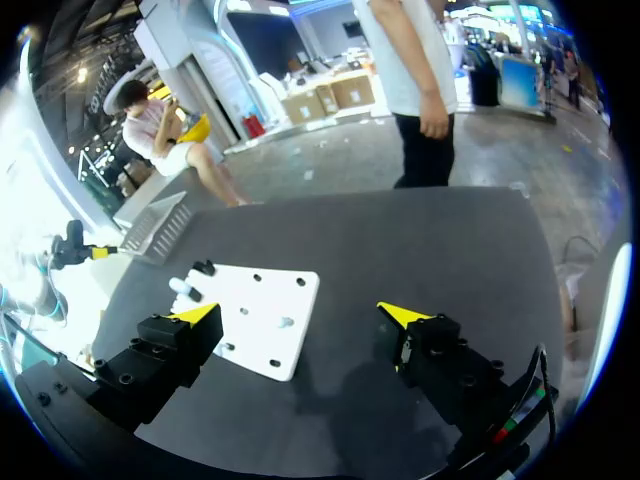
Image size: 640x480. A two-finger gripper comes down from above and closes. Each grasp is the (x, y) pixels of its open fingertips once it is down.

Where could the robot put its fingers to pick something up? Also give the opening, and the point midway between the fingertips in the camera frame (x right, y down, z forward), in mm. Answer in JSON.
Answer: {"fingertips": [[182, 301], [192, 281]], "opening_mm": 45, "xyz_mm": [-230, 111, 350]}

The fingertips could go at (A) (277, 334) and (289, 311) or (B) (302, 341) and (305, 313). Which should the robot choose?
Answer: A

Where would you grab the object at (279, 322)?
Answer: [[270, 340], [296, 304]]

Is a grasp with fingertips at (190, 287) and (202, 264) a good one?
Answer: No

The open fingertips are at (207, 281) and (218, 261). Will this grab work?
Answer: Yes

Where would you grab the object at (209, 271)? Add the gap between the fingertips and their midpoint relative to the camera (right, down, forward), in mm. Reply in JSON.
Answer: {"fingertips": [[201, 283], [212, 258]], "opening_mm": 58, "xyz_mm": [-200, 74, 385]}

